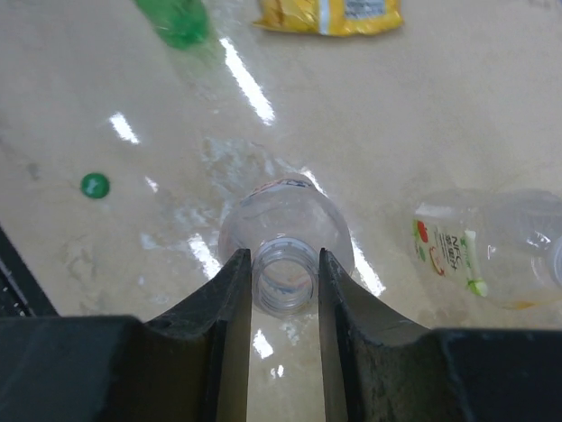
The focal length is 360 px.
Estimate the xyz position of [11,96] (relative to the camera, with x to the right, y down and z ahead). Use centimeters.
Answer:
(-32.1, -13.6, 42.7)

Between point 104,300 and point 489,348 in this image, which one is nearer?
point 489,348

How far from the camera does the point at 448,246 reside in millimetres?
292

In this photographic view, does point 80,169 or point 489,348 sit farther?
point 80,169

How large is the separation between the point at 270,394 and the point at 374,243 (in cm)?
22.3

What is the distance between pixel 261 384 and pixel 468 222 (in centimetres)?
30.8

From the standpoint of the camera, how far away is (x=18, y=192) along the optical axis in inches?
16.93

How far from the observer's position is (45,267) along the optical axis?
431 mm

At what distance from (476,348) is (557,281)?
0.735 feet

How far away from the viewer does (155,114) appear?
1.385 feet

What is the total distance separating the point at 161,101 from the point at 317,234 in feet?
1.07

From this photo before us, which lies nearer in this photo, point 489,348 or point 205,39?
point 489,348

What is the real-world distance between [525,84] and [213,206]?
39.5 centimetres

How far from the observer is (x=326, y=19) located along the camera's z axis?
392 millimetres

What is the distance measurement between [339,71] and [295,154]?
110mm

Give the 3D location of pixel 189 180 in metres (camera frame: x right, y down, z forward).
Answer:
(-0.108, -0.036, 0.423)

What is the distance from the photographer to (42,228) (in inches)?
16.94

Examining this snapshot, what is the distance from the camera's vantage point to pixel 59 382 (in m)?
0.03

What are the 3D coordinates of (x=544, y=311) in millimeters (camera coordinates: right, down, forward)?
(315, 120, 410)

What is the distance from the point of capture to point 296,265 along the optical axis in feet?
0.49

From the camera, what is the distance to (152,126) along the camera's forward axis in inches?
16.64
